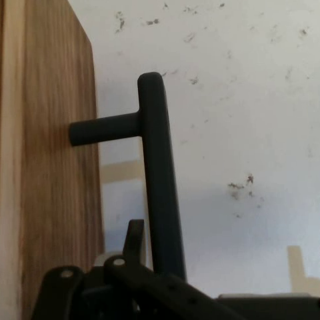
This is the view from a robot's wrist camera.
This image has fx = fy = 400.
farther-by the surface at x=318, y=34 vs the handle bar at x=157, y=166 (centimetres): 8.5
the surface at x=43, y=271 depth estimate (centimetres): 17.0
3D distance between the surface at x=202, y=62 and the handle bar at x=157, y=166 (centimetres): 12.7
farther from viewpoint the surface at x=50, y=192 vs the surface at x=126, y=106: surface at x=126, y=106
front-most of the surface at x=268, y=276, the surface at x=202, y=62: surface at x=268, y=276
